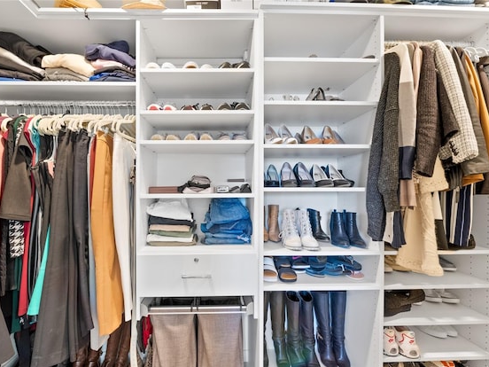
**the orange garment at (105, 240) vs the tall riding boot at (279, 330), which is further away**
tall riding boot

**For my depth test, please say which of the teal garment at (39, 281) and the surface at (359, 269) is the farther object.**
surface at (359, 269)

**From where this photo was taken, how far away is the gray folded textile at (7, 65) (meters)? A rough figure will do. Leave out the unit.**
1.5

